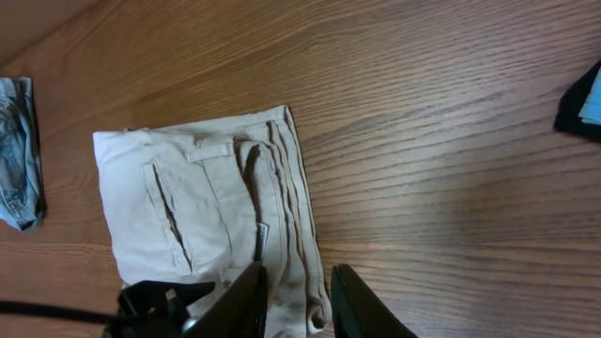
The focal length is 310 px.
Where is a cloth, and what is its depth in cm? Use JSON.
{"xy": [22, 187], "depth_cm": 55.2}
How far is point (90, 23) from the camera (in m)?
0.48
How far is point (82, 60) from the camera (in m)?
0.49
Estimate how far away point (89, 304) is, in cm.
53.3
